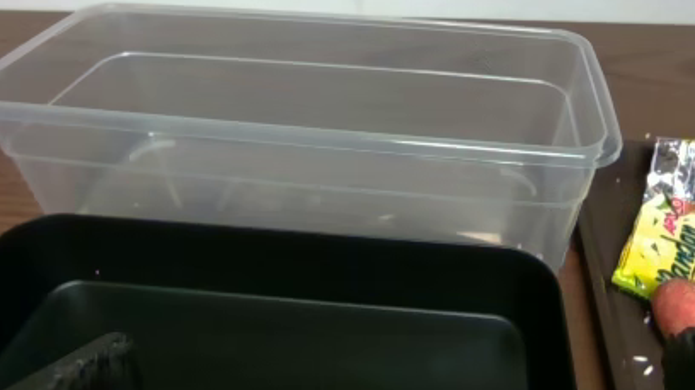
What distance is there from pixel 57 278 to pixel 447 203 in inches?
8.24

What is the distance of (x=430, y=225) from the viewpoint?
26.8 cm

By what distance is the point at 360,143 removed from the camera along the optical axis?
0.772 ft

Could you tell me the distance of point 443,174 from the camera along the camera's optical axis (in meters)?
0.241

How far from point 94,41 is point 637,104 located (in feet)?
1.336

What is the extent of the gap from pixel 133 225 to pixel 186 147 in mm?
59

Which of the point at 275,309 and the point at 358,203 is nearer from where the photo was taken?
the point at 358,203

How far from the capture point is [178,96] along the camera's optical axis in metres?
0.400

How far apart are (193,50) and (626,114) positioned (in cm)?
32.9

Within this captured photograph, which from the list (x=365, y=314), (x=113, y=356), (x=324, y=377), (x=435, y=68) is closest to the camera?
(x=113, y=356)

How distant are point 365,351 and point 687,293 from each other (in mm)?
154

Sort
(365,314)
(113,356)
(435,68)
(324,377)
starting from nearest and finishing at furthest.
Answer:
1. (113,356)
2. (324,377)
3. (365,314)
4. (435,68)

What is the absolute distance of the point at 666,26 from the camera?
0.548 m

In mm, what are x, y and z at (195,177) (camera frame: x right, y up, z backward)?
(-72, 9, -274)

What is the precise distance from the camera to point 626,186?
13.67 inches

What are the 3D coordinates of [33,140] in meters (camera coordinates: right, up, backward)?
(-0.150, 0.027, -0.280)

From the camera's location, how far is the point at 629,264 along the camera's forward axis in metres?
0.286

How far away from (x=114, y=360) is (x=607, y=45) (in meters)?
0.545

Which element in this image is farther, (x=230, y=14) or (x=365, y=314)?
(x=230, y=14)

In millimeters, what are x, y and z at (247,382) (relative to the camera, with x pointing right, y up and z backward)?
(-44, -84, -260)

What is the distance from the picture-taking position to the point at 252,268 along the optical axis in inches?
11.46

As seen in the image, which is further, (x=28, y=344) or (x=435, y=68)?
(x=435, y=68)

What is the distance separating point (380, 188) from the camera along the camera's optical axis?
0.837 ft
